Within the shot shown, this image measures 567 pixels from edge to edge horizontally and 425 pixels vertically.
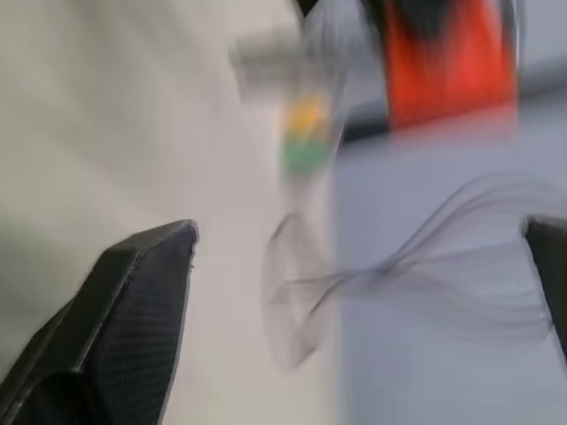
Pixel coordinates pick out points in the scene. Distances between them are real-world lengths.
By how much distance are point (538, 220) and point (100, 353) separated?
0.293 ft

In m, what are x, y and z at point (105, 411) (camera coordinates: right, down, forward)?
(-0.024, 0.027, 0.065)

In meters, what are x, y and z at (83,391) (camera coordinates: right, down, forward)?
(-0.026, 0.023, 0.061)

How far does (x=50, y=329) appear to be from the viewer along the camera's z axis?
0.065 meters

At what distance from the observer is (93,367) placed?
0.061 m

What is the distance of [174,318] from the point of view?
0.296 feet

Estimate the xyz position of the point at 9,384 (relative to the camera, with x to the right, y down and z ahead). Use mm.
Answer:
(-33, 21, 59)

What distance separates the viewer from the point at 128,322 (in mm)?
70

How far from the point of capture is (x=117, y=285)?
68 mm

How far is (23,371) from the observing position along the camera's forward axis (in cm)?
5.9

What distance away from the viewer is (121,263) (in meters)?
0.073

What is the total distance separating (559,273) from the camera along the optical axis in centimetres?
8.9

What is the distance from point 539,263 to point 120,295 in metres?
0.083

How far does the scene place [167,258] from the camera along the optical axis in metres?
0.086
